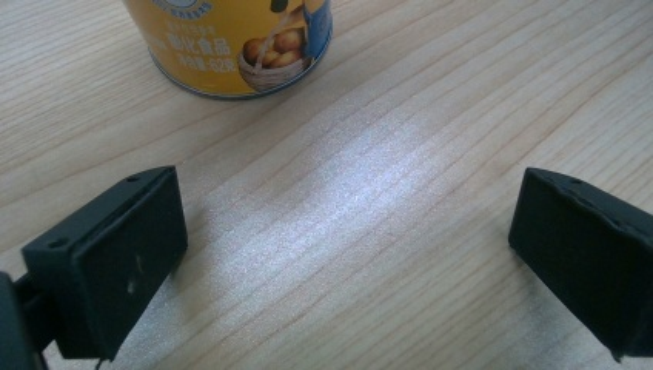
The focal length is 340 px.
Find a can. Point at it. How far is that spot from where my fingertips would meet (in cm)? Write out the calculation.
Where the fingertips would meet: at (356, 191), depth ≈ 11.2 cm
Can: at (237, 39), depth ≈ 9.4 cm
Forward = object depth − fingertip depth = 9.4 − 11.2 = -1.8 cm
Right of the fingertips ≈ -3.5 cm
Down from the fingertips ≈ -4.3 cm
Distance = √(forward² + right² + down²) = √((-1.8)² + (-3.5)² + (-4.3)²) = 5.8 cm
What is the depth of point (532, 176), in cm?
6.9
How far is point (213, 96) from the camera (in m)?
0.116
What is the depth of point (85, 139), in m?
0.110
